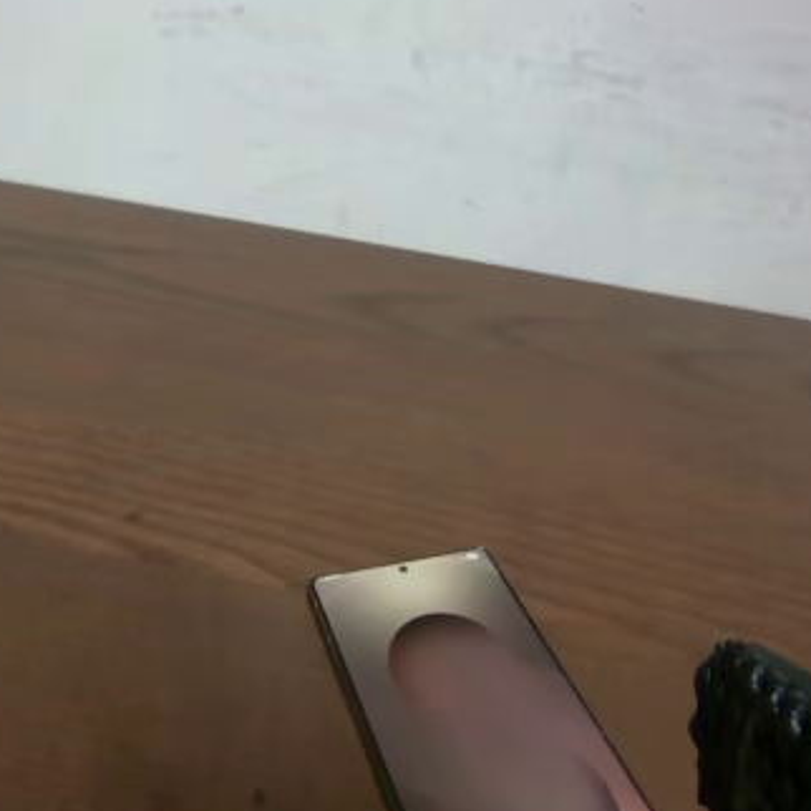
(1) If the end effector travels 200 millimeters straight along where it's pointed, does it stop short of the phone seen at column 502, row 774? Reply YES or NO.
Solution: NO.
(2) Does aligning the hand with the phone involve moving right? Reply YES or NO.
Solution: YES.
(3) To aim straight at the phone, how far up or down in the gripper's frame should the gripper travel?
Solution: It's 144 millimeters down.
